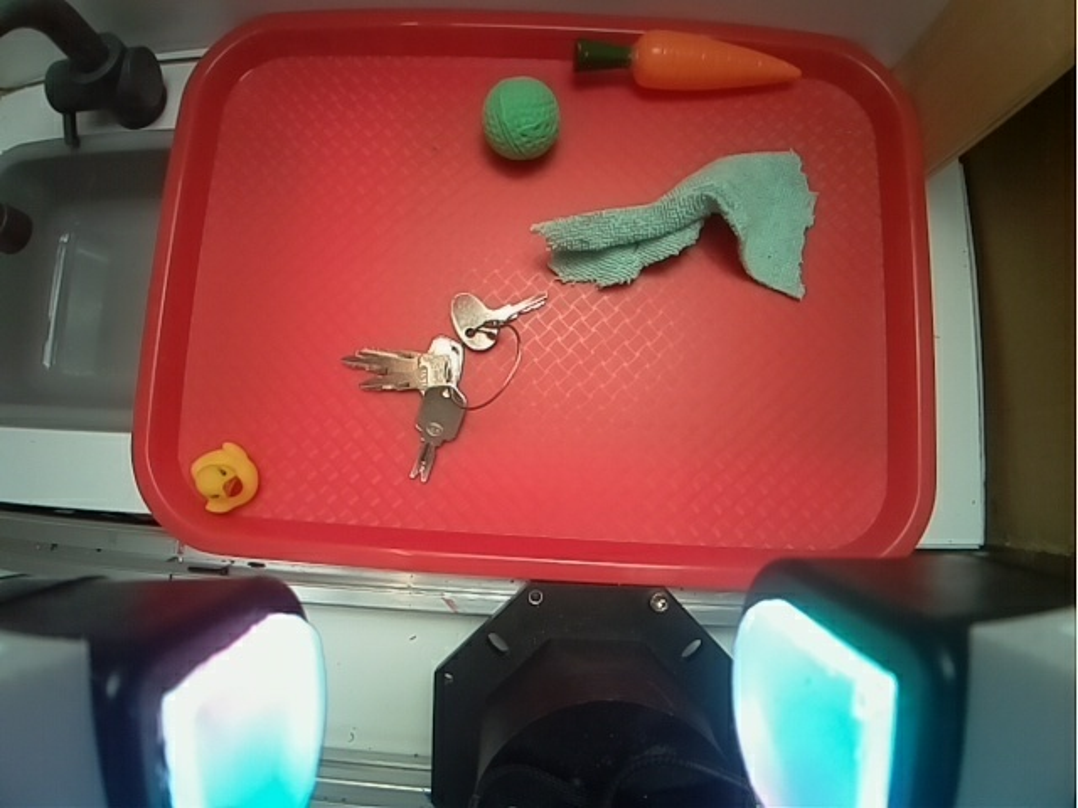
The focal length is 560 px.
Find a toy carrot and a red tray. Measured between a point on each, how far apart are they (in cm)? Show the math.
Toy carrot: at (691, 61), depth ~ 29.9 cm
Red tray: at (726, 487), depth ~ 29.7 cm
Gap in the image plane ~ 23.7 cm
Depth gap = 29.9 - 29.7 = 0.2 cm
Distance = sqrt(gap in the image plane**2 + depth gap**2) = sqrt(23.7**2 + 0.2**2) = 23.7 cm
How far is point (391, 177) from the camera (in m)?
0.314
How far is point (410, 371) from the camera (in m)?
0.300
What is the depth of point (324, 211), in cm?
31.3
